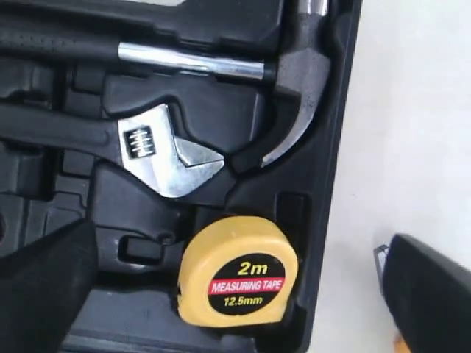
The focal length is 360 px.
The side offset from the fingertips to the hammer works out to 3.6 centimetres right.
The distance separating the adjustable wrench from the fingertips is 9.4 centimetres.
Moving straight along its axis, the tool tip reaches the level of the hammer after 9.6 centimetres.
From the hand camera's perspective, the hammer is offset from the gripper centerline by 4.6 centimetres up.
